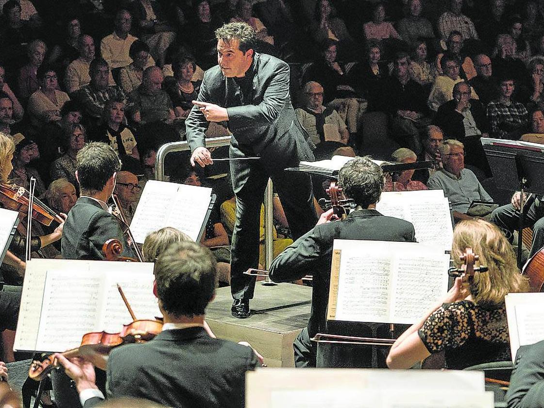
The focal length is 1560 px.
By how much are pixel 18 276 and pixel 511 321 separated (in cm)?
715

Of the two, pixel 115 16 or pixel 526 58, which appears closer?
pixel 115 16

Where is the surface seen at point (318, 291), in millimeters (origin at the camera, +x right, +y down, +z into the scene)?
(212, 395, 7059)

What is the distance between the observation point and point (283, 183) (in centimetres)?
967

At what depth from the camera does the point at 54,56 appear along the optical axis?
14.2 meters

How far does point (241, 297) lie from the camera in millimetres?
9578

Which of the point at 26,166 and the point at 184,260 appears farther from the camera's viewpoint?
the point at 26,166

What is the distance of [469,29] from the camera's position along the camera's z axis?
19.5 meters

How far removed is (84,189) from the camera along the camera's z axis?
742cm

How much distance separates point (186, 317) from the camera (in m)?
4.43

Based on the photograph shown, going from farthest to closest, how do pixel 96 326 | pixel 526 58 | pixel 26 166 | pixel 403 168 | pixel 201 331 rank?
pixel 526 58
pixel 26 166
pixel 403 168
pixel 96 326
pixel 201 331

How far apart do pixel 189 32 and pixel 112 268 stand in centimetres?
1027

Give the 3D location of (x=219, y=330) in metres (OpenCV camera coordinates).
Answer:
(-0.31, 0.76, 9.39)

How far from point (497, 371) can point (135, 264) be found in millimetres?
1563

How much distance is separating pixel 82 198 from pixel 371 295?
5.21ft

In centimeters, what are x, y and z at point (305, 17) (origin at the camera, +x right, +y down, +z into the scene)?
(39, -216, 1805)

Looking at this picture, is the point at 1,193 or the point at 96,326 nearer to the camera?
the point at 96,326

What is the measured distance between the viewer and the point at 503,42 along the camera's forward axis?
19602 millimetres

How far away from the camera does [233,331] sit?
9.26 m

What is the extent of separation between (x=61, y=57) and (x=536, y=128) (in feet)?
23.1

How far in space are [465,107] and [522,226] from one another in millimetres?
9004

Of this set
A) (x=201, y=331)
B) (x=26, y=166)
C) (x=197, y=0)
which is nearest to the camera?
(x=201, y=331)

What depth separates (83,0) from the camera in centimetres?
1480
